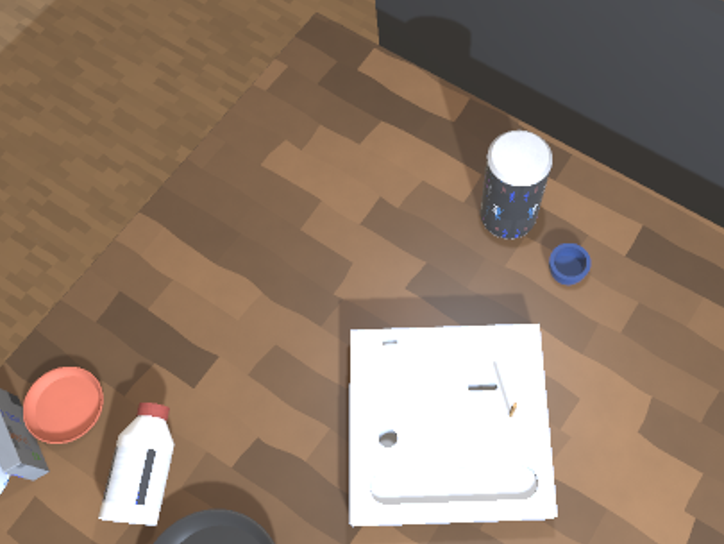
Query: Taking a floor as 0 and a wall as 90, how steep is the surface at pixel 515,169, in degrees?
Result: 1 deg
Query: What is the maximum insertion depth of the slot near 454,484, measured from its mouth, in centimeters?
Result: 0.7 cm
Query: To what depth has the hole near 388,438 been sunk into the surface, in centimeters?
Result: 2.0 cm
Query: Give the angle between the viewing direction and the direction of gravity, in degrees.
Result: 25 deg
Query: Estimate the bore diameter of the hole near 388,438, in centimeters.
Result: 1.9 cm
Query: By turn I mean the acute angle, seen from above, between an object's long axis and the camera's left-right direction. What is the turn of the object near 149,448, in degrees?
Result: 82 deg
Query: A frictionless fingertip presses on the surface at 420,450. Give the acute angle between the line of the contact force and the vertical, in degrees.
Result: 0 deg
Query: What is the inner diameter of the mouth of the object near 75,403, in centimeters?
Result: 8.0 cm
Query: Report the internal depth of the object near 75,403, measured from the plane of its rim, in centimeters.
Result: 1.0 cm
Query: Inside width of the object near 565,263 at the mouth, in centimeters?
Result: 3.6 cm
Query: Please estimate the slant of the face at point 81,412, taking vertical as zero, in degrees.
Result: 90 deg
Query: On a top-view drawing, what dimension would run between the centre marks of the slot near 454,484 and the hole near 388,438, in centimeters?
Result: 8.0 cm
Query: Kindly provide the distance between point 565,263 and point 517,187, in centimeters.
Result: 13.5 cm
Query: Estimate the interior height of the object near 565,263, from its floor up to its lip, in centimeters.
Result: 1.7 cm
